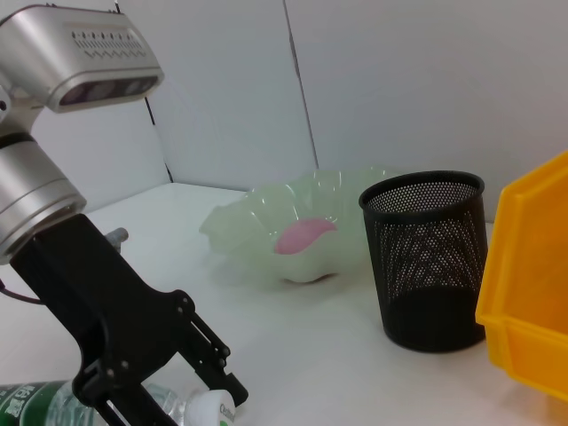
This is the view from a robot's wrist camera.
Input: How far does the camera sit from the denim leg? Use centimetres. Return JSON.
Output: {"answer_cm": null}
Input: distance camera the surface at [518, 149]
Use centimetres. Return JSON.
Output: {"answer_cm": 49.9}
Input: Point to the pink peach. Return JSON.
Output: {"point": [303, 236]}
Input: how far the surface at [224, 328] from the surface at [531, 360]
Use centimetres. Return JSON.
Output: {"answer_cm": 25.8}
